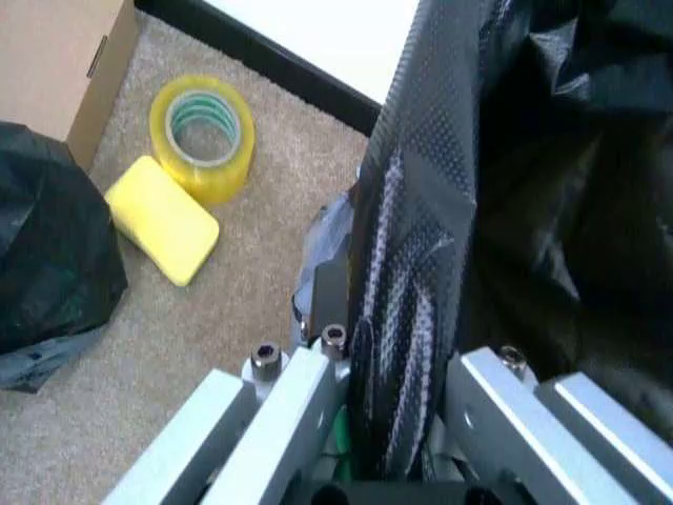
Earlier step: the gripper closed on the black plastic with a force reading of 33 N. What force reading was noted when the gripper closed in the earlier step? 33 N
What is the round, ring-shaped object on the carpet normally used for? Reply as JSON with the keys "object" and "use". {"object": "roll of tape", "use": "sticking things together or sealing packages"}
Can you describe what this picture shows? A gripper's metal jaws are closed around shiny black plastic, with several objects lying on a beige carpet nearby.
Depth comparison between the yellow sponge @ (163, 219) and the tape roll @ (204, 137): which is farther? the tape roll
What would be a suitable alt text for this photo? A robot gripper holds black plastic above a carpet scattered with household items.
